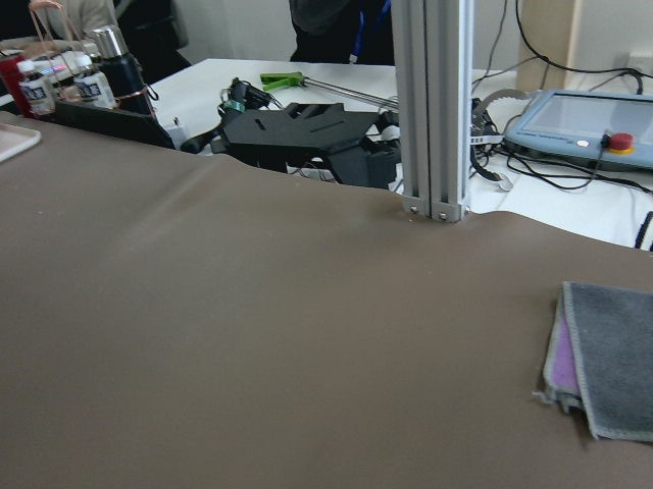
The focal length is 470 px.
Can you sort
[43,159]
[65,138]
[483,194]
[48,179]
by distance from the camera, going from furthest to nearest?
[65,138] → [43,159] → [48,179] → [483,194]

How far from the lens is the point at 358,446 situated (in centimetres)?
32.4

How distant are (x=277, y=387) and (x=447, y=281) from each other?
18.0 centimetres

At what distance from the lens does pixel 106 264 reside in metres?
0.552

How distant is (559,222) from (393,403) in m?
0.413

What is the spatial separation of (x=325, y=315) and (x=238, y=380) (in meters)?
0.095

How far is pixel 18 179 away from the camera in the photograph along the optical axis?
799mm

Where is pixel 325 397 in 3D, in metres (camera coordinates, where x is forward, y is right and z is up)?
(0.359, -0.001, -0.118)

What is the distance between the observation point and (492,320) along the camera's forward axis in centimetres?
39.1

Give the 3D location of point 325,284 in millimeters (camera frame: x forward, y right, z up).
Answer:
(460, -2, -41)

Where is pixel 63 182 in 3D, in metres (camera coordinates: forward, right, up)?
(0.756, -0.423, 0.097)

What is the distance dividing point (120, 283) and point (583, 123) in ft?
2.409

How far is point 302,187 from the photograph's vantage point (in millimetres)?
614

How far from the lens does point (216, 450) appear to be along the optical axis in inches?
13.39

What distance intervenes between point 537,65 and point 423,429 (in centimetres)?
83.9

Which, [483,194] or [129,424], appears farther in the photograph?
[483,194]

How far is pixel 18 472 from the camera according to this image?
35.3 centimetres

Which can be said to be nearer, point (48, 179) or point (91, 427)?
point (91, 427)

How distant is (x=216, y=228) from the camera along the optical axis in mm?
572

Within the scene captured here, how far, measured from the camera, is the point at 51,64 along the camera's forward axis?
1.046m

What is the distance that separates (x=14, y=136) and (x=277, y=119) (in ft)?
1.957

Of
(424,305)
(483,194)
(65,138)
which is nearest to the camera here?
(424,305)

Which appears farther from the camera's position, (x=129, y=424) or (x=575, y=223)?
(x=575, y=223)
